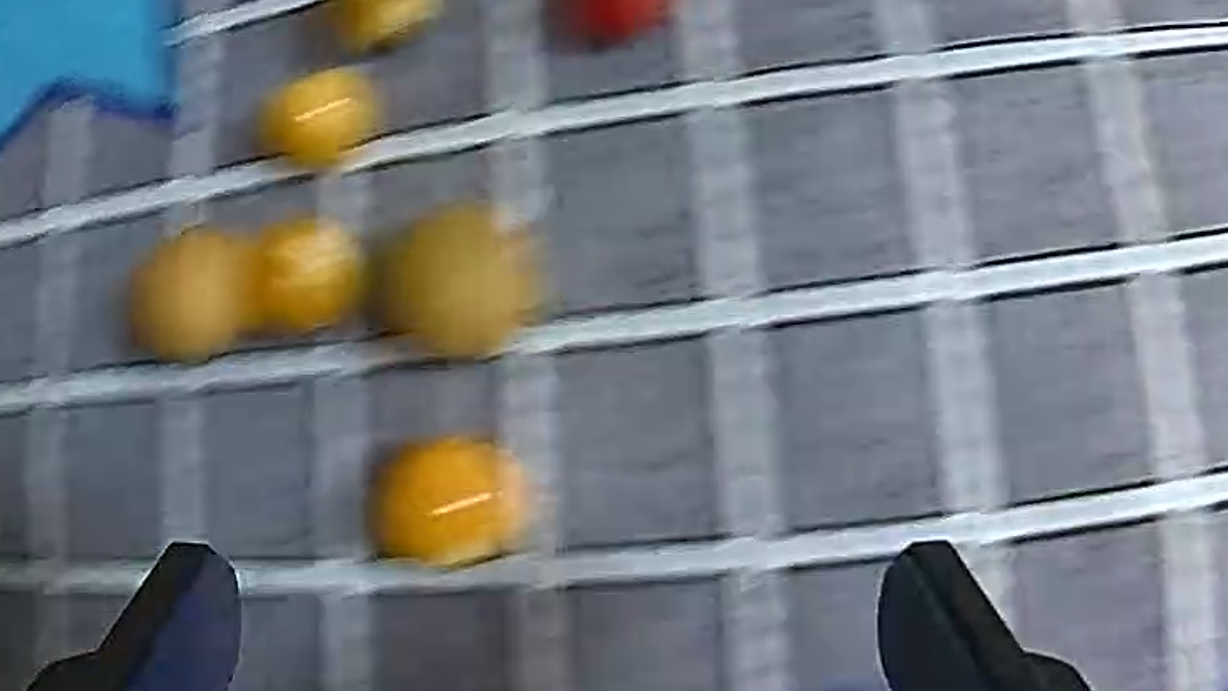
As the image shows it, is the tan round fruit seen at [187, 293] left or right of the yellow fruit seen at [446, 497]? Answer: left
To head to the yellow fruit seen at [446, 497], should the tan round fruit seen at [187, 293] move down or up in the image? Answer: down
Is the yellow fruit seen at [446, 497] narrow enough to grasp if the fingers open to 1 centimeter? Yes or no? Answer: no
